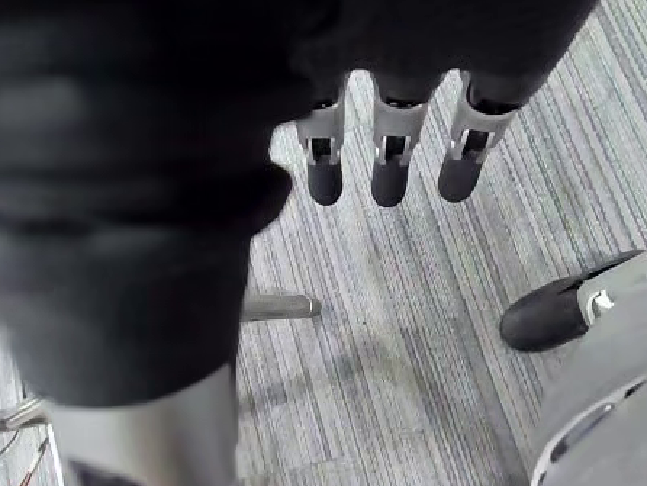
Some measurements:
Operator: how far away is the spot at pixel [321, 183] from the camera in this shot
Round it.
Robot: roughly 8in
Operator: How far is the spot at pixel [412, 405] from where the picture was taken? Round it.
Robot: roughly 24in
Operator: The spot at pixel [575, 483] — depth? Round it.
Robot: roughly 6in
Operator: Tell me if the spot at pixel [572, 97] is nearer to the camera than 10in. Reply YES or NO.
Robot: NO
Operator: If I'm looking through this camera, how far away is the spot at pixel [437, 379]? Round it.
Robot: roughly 24in
